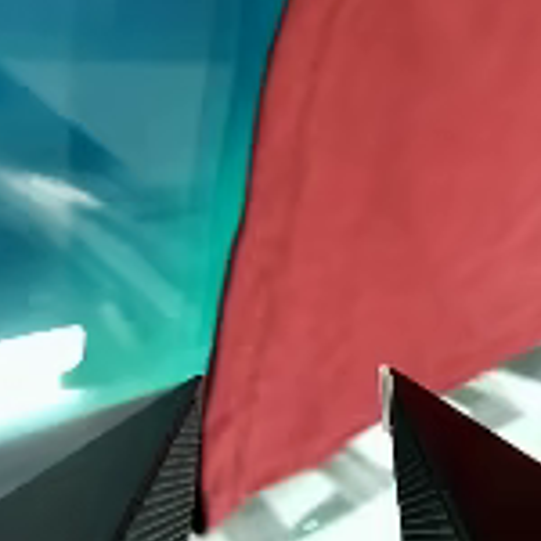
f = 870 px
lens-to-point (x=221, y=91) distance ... 8.3 inches
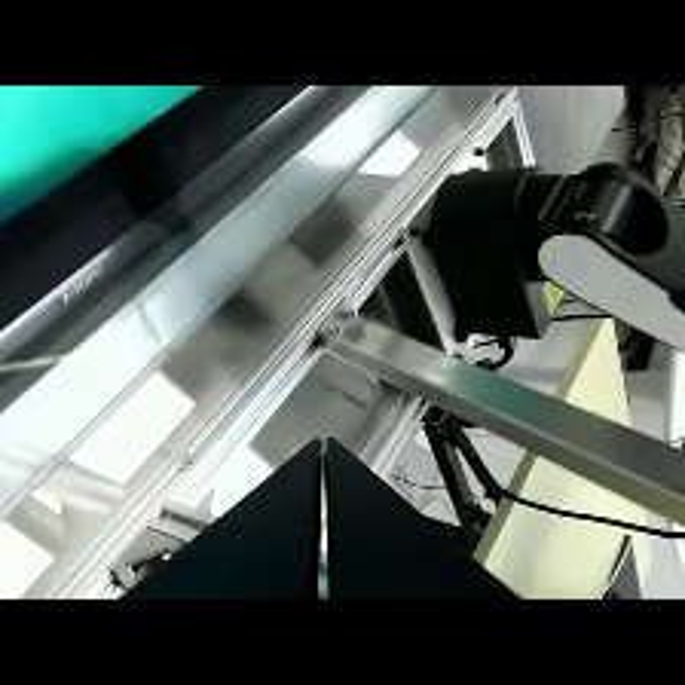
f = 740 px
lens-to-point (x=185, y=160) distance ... 17.5 inches
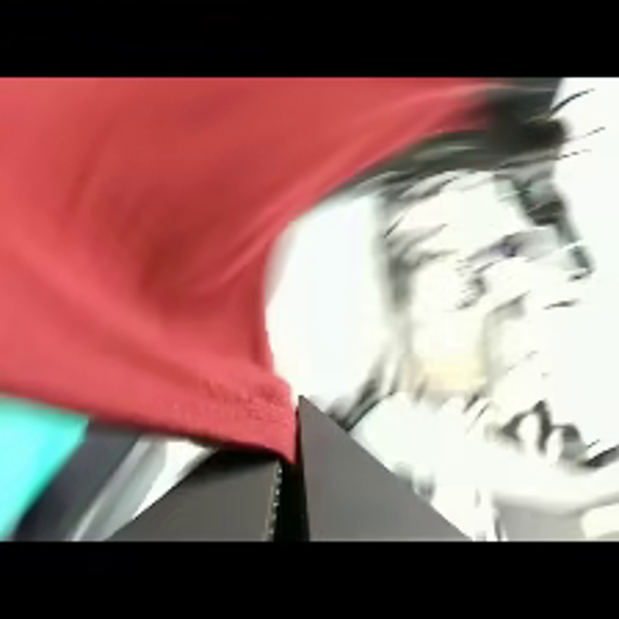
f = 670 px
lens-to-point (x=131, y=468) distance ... 22.3 inches
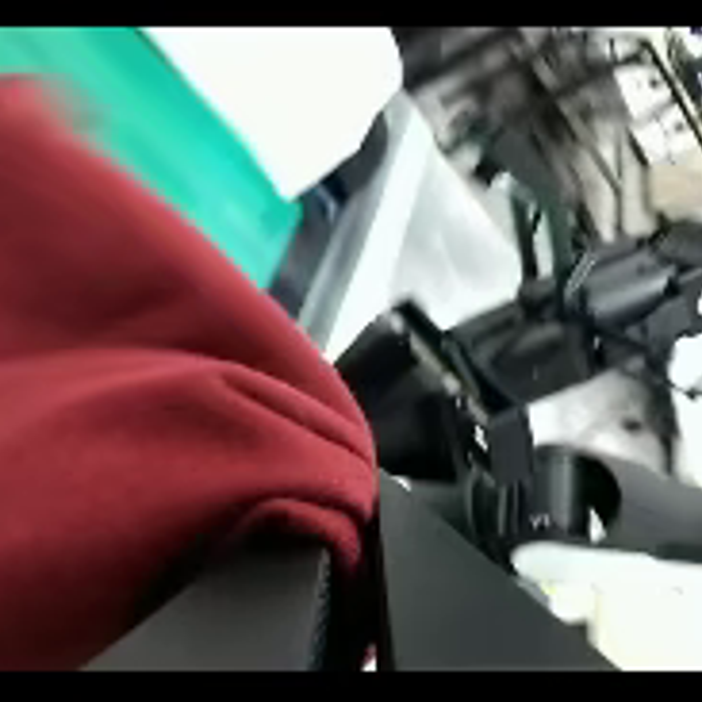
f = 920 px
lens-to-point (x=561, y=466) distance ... 26.4 inches
